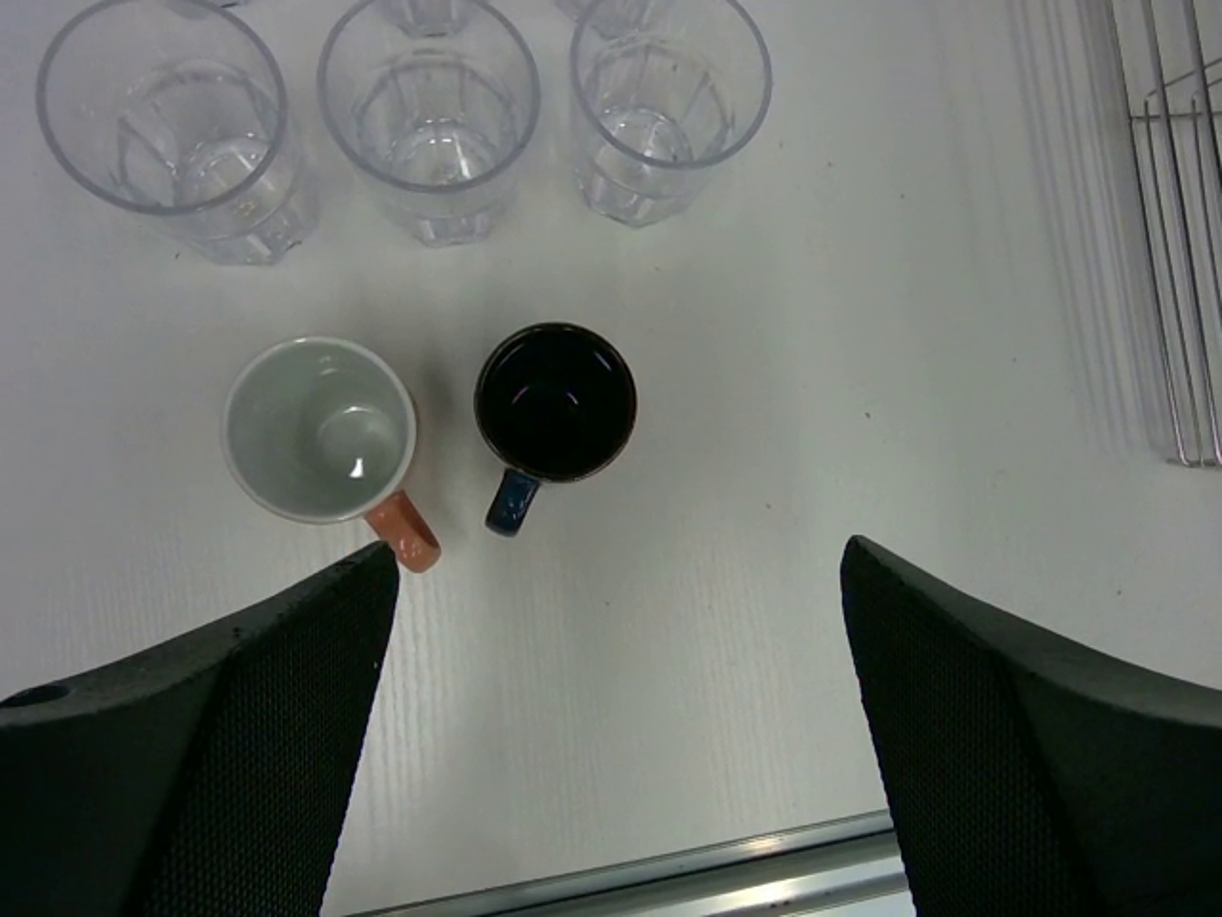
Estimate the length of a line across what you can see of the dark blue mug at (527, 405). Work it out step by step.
True size ≈ 5.9 cm
Edge pixels: (491, 356), (582, 479)
Apparent size = √((582 − 491)² + (479 − 356)²) = 153 px
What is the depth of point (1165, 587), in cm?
42.1
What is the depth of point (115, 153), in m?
0.295
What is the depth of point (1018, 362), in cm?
41.5
